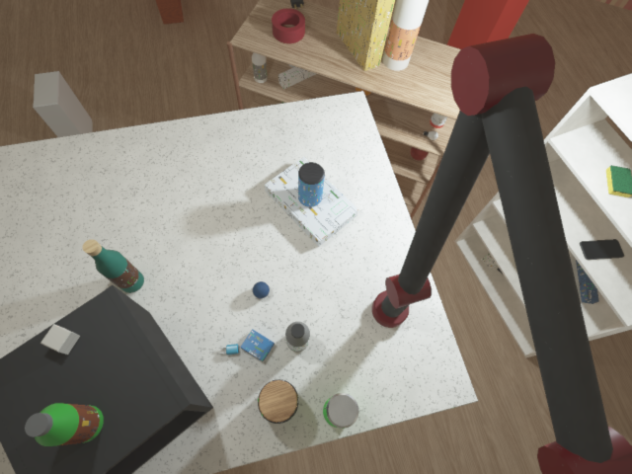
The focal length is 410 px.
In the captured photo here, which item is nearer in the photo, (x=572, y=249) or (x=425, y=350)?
(x=425, y=350)

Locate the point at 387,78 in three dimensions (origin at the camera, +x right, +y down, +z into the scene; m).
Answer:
(0.234, -0.517, 1.328)

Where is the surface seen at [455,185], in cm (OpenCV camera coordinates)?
(18.4, -6.8, 53.6)

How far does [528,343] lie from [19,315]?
78.23 inches

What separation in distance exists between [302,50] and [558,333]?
1226mm

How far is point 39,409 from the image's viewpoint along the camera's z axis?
2.298ft

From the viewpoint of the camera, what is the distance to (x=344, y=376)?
95.8 cm

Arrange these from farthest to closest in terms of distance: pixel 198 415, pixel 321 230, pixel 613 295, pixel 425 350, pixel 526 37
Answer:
pixel 613 295 → pixel 321 230 → pixel 425 350 → pixel 198 415 → pixel 526 37

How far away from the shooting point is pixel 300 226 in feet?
3.62

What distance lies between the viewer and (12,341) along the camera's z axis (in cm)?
95.7

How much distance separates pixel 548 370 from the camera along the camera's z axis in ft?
1.41

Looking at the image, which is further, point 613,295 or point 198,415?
point 613,295

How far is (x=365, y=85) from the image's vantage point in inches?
51.62

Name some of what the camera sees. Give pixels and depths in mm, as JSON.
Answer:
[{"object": "box", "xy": [257, 345], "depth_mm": 959}, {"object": "ball", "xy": [261, 289], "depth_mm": 992}, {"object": "bottle", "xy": [115, 267], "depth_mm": 887}]

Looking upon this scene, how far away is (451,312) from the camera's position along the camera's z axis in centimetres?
197.9

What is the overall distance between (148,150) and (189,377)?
67.5cm

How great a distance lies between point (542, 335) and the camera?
0.42 metres

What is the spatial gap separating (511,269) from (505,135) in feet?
5.28
